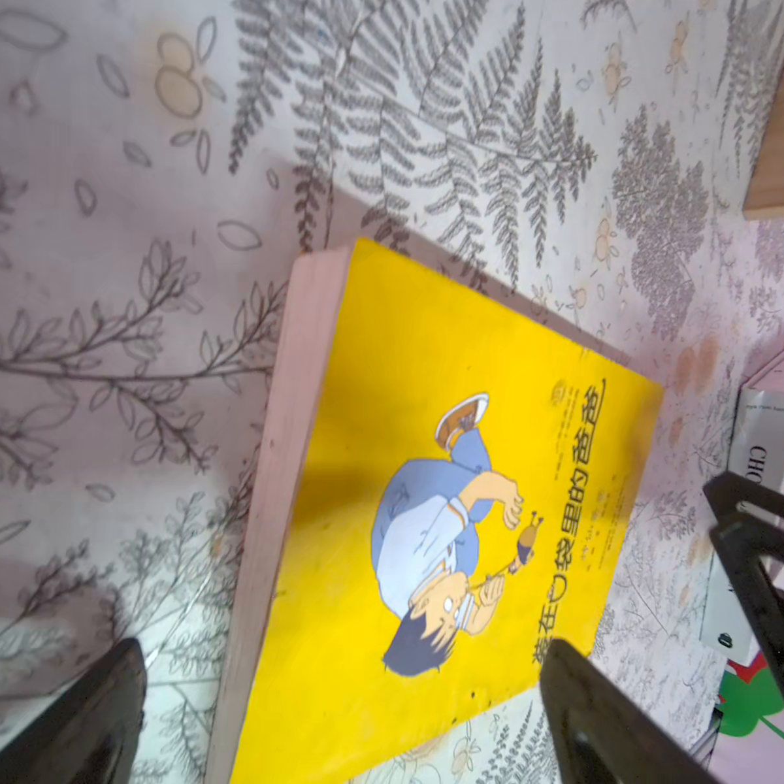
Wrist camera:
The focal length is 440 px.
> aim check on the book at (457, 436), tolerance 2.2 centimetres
nope
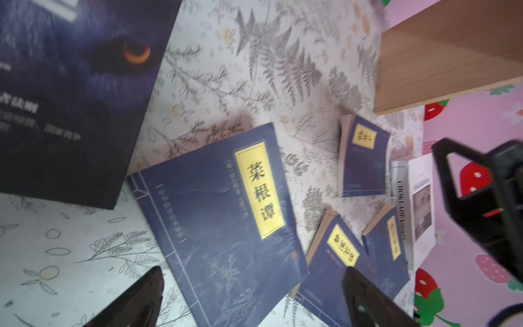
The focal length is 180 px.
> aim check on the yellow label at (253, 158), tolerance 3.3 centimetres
yep
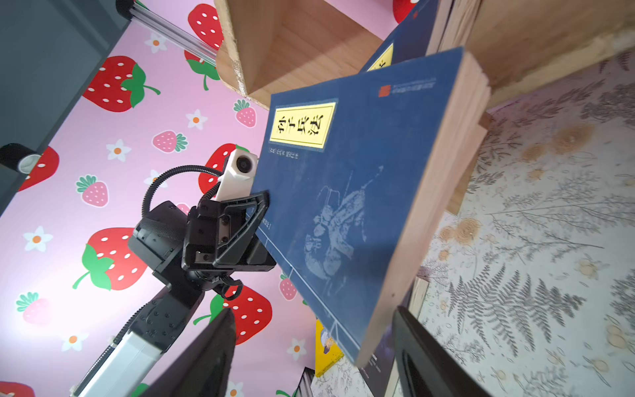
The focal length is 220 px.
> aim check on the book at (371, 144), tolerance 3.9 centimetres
nope
